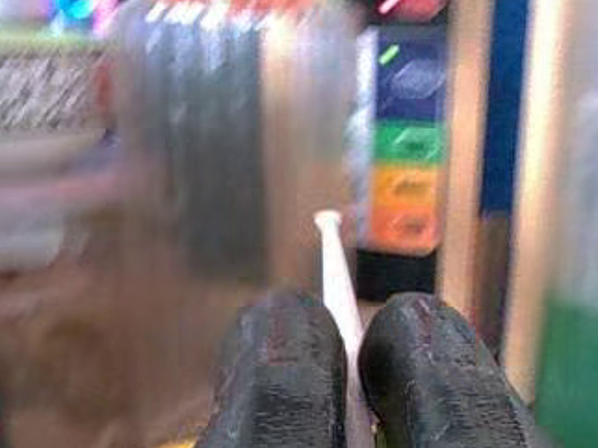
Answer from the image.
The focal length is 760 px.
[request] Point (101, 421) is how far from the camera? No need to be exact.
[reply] The camera is 0.30 meters from point (101, 421).
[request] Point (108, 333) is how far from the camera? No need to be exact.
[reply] The camera is 0.29 meters from point (108, 333).
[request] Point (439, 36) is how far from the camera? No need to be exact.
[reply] The camera is 0.32 meters from point (439, 36).
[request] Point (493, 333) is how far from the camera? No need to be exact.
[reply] The camera is 0.35 meters from point (493, 333).
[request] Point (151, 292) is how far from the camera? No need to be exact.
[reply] The camera is 0.28 meters from point (151, 292).
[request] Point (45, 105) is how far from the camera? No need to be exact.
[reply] The camera is 0.27 meters from point (45, 105).
